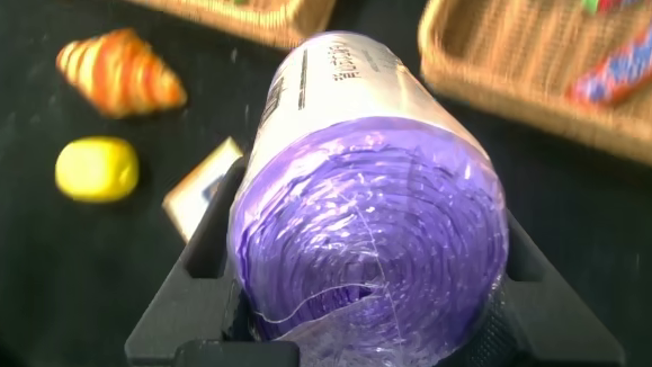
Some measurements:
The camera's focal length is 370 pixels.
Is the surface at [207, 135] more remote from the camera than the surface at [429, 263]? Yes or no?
yes
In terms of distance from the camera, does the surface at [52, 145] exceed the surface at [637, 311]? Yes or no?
yes
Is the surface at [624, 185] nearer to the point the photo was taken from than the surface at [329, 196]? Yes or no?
no
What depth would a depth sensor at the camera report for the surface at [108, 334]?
41.3 centimetres
